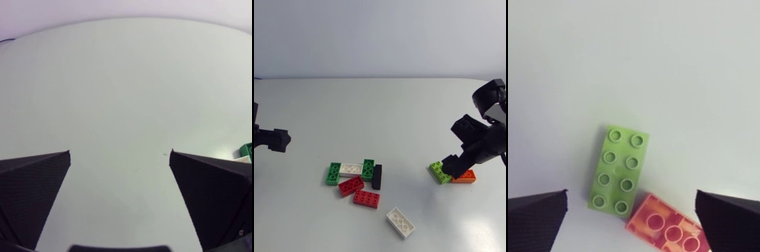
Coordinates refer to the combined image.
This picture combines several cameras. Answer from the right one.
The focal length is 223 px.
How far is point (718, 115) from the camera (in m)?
0.18
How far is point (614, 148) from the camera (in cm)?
15.9
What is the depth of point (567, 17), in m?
0.20
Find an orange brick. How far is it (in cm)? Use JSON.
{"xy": [670, 229], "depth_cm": 14.7}
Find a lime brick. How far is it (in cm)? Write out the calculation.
Location: (618, 170)
Edges: (607, 212), (628, 129)
Apparent size = sqrt((628 - 607)^2 + (212 - 129)^2) = 86 px
Physical size ≈ 6.2 cm
Distance = focal length * physical size / apparent size = 223 * 6.2 / 86 = 16.1 cm
